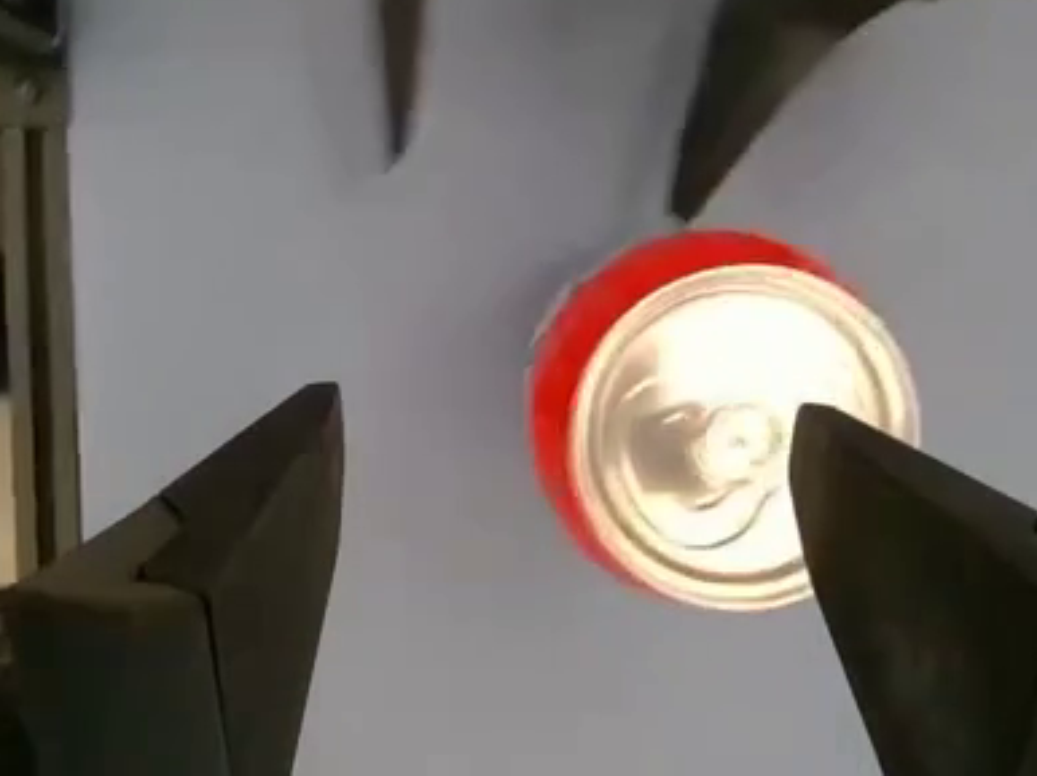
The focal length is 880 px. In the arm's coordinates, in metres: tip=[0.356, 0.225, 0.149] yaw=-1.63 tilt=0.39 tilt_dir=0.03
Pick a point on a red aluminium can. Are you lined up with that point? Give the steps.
Red aluminium can: at (715, 334)
Spot straight below the gripper: (575, 422)
Offset right in the picture ≈ 0.021 m
Offset up in the picture ≈ 0.013 m
Picture right, in the arm's axes = (cos(yaw), sin(yaw)) = (cos(-1.63), sin(-1.63)) = (-0.059, -0.998)
Picture up, in the arm's axes = (-sin(yaw), cos(yaw)) = (0.998, -0.059)
Move = offset right × picture right + offset up × picture up = 0.021 × (-0.059, -0.998) + 0.013 × (0.998, -0.059) = (0.012, -0.022) m
New position = tip + move = (0.356, 0.225) + (0.012, -0.022) = (0.368, 0.203) m
Length of the move = √(0.012² + (-0.022)²) = 0.025 m
Lined up (within 0.02 m)? 0.025 ≥ 0.02, so no
